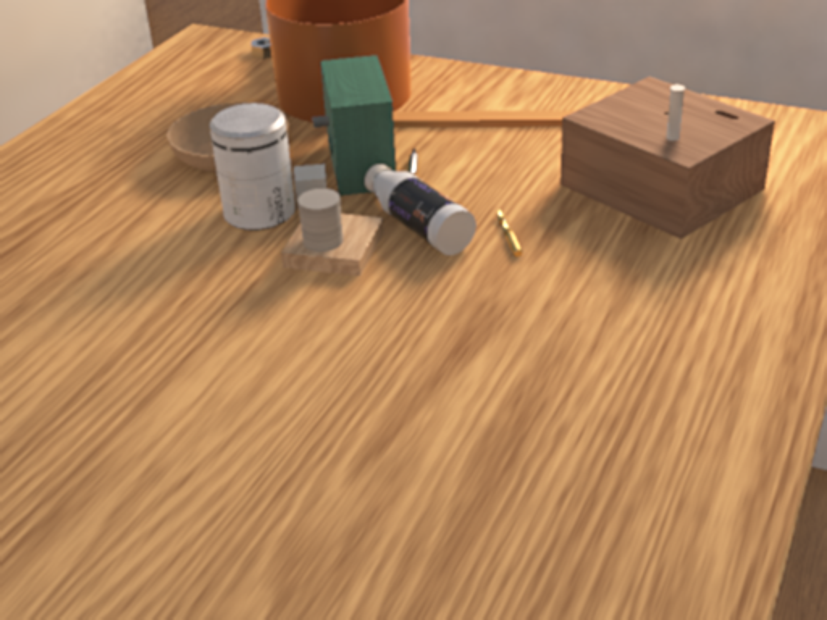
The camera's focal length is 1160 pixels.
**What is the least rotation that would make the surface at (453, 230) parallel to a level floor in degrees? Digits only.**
90

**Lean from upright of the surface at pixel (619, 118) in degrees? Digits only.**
90

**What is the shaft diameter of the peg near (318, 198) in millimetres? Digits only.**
39

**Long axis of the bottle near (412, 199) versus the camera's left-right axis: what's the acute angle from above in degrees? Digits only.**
56

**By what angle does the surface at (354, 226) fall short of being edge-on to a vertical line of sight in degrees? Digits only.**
90

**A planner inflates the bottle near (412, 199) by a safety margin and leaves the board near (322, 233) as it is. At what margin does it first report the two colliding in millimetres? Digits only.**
12

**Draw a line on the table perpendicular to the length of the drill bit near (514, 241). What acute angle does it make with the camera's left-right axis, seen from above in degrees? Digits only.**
8

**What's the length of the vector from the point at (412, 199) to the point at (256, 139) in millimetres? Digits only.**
162

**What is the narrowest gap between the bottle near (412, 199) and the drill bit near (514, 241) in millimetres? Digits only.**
33

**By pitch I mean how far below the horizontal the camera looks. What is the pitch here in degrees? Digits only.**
35

